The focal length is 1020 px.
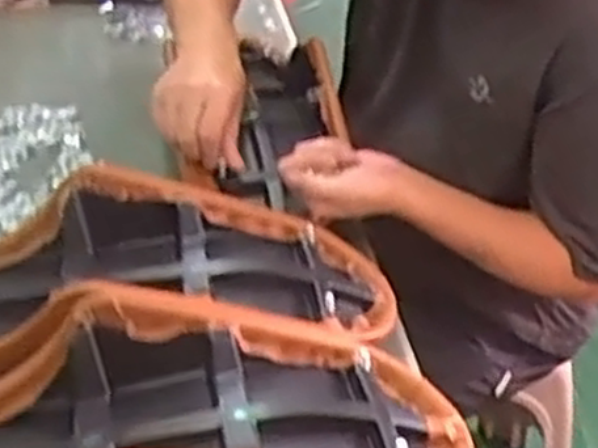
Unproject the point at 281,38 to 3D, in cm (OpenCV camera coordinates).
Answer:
(-2.5, -27.9, 154.7)

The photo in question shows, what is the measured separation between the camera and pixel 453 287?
1.22m

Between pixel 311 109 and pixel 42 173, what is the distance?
0.970 feet

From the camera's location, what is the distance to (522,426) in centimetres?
183.6

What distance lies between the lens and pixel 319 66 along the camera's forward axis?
1.15 meters

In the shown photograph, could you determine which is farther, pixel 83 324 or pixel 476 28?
pixel 476 28

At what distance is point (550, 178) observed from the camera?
3.188 feet

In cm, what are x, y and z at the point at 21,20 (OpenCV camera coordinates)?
(-38.0, -28.2, 146.5)

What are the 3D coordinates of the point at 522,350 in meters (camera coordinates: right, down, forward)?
(0.263, 0.149, 1.188)

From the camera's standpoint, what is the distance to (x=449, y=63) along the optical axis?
1072mm

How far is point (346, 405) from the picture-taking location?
0.73m

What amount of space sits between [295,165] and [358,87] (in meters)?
0.23

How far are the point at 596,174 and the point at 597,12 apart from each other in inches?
7.15

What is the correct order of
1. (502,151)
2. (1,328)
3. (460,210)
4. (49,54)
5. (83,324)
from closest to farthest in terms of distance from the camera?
(83,324) → (1,328) → (460,210) → (502,151) → (49,54)

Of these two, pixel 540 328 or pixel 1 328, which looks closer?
pixel 1 328

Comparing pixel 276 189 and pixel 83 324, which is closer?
pixel 83 324

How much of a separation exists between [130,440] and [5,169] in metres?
0.52

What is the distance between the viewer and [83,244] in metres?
0.87

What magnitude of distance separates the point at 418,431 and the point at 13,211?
1.661 ft

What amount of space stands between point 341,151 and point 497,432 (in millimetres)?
996

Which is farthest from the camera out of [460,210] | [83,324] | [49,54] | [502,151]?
[49,54]

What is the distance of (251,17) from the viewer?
1573mm

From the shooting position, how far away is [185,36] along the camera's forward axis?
1087mm
